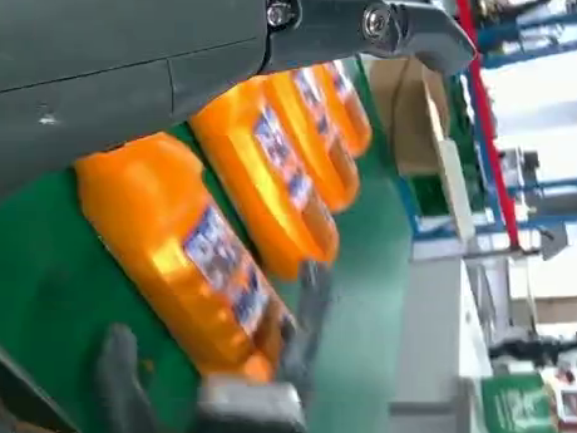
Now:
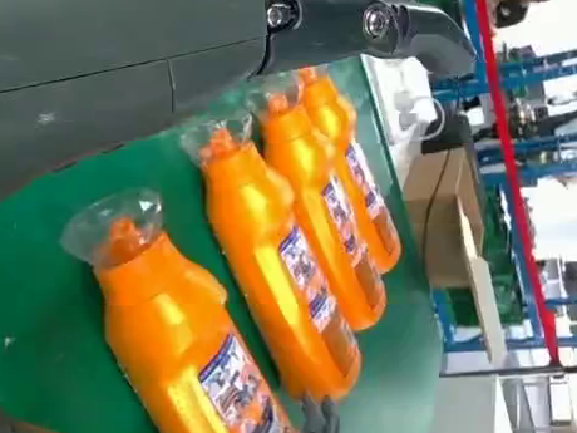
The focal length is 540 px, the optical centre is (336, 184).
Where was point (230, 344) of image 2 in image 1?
[210, 214]
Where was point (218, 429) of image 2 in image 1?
[206, 293]
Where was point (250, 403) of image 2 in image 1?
[234, 270]
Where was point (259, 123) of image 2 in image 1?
hidden
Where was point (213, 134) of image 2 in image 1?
hidden
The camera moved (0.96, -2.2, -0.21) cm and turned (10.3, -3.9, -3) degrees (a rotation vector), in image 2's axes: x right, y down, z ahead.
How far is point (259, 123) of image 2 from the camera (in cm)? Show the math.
Same point in image 1: hidden, so can't triangulate
Estimated depth ~ 55.7 cm
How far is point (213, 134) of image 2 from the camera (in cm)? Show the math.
Same point in image 1: hidden, so can't triangulate
Estimated depth ~ 43.9 cm
